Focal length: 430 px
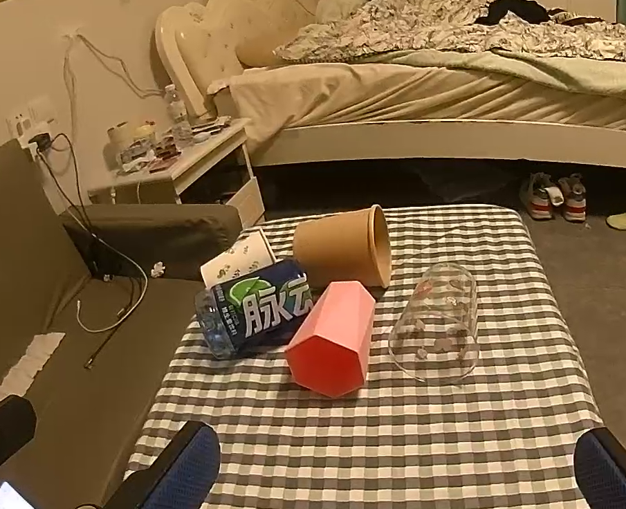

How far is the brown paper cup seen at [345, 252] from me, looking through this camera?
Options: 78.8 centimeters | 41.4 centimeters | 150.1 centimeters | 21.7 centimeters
41.4 centimeters

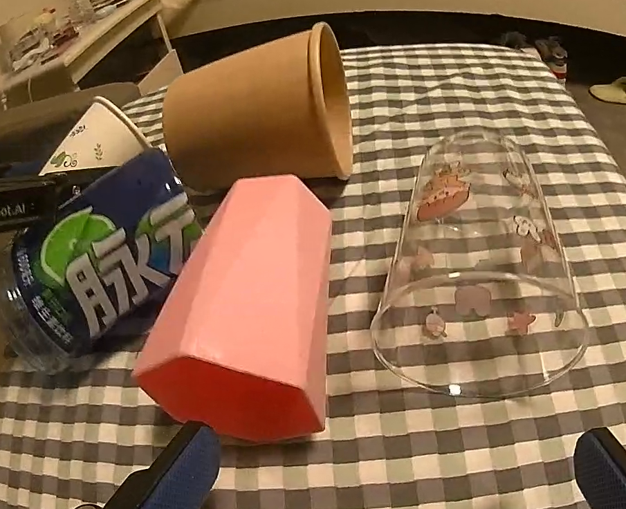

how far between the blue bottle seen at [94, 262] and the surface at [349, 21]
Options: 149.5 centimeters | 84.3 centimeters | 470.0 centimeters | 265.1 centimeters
149.5 centimeters

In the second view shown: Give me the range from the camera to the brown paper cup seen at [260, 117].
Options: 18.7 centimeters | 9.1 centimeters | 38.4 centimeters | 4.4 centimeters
18.7 centimeters

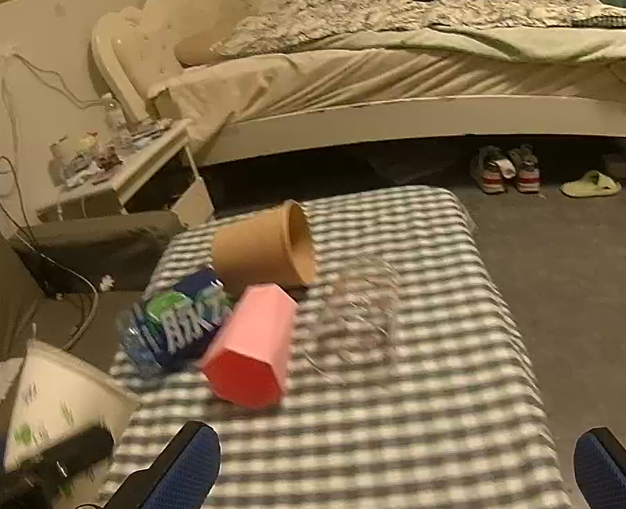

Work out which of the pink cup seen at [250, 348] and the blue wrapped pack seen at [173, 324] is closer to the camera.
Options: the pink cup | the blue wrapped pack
the pink cup

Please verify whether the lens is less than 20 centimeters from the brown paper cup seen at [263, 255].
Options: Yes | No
No

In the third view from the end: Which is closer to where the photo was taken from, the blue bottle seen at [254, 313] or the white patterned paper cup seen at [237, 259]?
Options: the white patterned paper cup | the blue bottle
the blue bottle

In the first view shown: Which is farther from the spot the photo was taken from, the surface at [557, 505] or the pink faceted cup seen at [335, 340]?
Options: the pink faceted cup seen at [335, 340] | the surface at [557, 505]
the pink faceted cup seen at [335, 340]

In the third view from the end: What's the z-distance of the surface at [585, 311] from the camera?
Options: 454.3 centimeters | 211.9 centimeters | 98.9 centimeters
98.9 centimeters

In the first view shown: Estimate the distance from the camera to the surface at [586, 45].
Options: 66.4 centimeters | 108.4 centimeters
108.4 centimeters

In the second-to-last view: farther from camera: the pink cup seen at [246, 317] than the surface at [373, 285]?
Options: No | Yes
No

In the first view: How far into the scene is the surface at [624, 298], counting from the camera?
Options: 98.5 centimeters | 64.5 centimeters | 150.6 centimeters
98.5 centimeters

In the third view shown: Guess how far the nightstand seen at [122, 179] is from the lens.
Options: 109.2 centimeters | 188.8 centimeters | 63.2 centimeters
109.2 centimeters

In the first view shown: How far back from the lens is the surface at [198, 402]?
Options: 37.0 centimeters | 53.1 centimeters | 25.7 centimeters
37.0 centimeters

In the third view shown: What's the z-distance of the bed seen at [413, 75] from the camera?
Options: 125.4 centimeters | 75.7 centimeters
125.4 centimeters

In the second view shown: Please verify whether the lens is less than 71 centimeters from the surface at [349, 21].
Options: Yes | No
No

